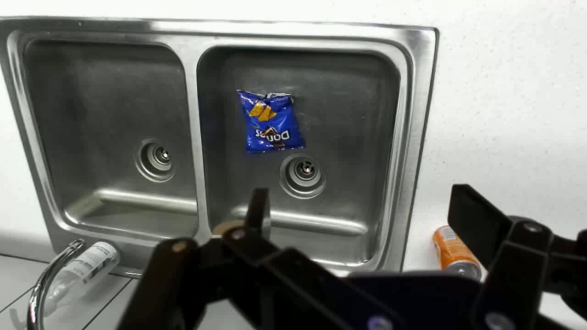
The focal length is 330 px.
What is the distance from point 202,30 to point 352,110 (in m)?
0.325

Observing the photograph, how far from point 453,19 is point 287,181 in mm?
475

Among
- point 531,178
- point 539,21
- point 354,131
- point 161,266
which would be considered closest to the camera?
point 161,266

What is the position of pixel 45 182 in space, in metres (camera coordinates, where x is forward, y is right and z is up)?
(0.774, -0.580, -0.050)

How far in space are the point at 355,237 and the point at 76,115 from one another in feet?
2.388

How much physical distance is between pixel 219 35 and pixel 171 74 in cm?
23.0

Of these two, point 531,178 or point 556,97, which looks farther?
point 531,178

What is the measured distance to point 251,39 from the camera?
567mm

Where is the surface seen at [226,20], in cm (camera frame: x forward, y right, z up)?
(56.2, -11.7, 23.6)

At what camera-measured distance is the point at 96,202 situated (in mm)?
874

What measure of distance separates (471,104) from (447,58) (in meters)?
0.082

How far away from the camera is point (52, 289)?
0.642m

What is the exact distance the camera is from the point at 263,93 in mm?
723

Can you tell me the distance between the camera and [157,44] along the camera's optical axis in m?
0.602

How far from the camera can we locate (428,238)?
24.52 inches

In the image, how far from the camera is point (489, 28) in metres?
0.488

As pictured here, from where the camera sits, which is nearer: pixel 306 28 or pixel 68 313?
pixel 306 28

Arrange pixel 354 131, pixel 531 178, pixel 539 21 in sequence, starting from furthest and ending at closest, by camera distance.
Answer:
1. pixel 354 131
2. pixel 531 178
3. pixel 539 21

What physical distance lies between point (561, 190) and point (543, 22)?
0.269 m

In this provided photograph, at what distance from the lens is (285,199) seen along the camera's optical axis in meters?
0.807

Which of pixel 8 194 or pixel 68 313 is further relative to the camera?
pixel 8 194

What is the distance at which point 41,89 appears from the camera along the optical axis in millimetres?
720

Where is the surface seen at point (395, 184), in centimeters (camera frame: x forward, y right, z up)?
(59.9, 17.6, -4.2)
